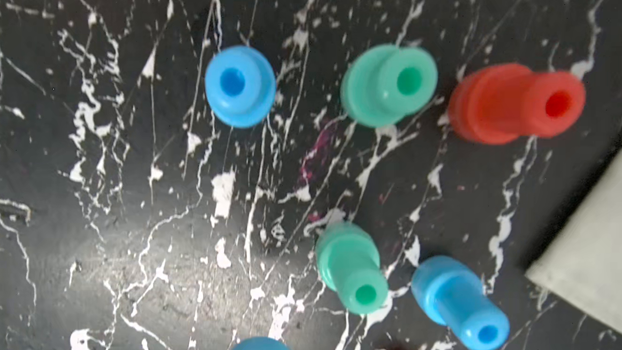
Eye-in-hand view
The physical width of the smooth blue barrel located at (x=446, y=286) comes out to 2.4 centimetres.
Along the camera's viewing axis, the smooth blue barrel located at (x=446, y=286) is 13.5 centimetres out.
